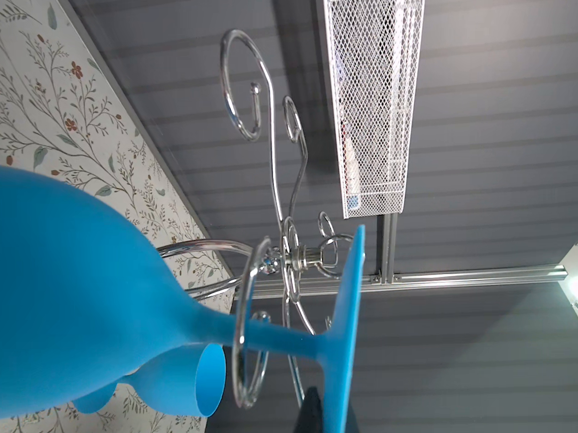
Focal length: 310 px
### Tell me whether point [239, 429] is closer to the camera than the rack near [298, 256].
no

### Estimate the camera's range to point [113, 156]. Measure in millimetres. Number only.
512

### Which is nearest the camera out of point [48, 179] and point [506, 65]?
point [48, 179]

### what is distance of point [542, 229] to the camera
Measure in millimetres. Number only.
692

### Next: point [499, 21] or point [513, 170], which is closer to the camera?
point [499, 21]

